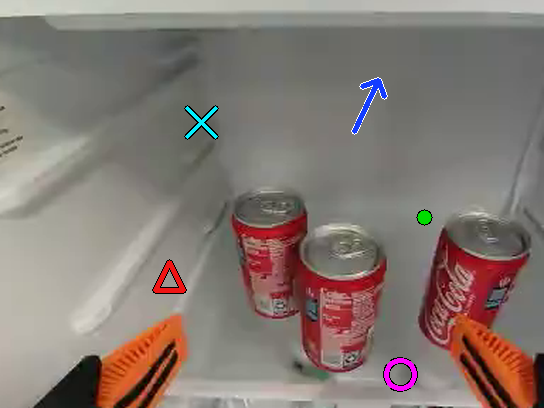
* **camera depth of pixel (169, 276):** 31.1 cm.
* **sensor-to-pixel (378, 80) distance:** 36.7 cm.
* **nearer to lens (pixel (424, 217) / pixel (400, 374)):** Pixel (400, 374).
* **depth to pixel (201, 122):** 38.5 cm.
